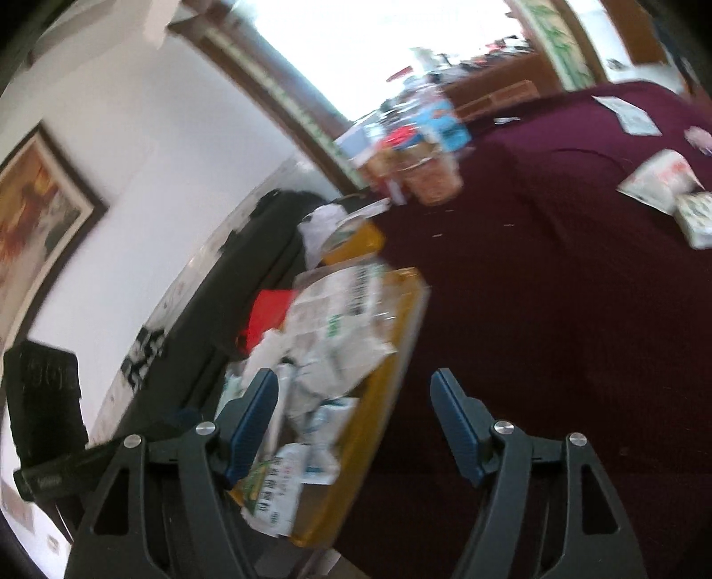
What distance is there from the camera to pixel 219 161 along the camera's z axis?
1.33 m

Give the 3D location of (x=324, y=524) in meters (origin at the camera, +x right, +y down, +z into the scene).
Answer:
(-0.023, 0.166, 0.150)

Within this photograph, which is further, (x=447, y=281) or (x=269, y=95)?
(x=269, y=95)

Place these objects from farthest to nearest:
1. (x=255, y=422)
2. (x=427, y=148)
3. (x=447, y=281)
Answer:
(x=427, y=148) > (x=447, y=281) > (x=255, y=422)

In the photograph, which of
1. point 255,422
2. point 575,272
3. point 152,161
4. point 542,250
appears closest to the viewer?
point 255,422

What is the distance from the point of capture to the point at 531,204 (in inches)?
10.85

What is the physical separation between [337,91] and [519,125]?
1.33 metres

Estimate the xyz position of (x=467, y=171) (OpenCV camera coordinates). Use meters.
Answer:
(0.206, -0.234, 0.433)

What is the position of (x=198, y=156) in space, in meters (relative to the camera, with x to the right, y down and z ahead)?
(-0.908, -0.827, 1.243)

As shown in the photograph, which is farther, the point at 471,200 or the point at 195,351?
the point at 195,351

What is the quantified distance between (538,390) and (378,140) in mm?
496

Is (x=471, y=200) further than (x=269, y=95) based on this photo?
No

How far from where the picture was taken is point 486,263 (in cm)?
27.2

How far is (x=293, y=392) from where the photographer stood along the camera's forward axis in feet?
0.75

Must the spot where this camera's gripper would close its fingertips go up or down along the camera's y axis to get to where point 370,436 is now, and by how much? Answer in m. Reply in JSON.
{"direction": "down", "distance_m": 0.074}

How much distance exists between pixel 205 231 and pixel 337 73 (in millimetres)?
1206

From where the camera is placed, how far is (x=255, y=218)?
4.754ft

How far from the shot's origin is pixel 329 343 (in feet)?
0.85

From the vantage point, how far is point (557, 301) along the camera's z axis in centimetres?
18.5

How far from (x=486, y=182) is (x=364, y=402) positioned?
37.6 cm

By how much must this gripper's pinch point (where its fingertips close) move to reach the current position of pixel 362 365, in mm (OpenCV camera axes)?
(6, 19, 97)

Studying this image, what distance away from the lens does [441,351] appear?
0.24 meters

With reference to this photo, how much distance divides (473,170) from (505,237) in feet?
0.73

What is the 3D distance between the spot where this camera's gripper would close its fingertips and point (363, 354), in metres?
0.10

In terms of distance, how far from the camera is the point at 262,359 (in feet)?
0.91

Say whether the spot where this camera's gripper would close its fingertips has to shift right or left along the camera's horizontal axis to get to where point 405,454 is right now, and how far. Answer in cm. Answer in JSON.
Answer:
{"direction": "right", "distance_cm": 3.9}

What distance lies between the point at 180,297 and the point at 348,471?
4.593 ft
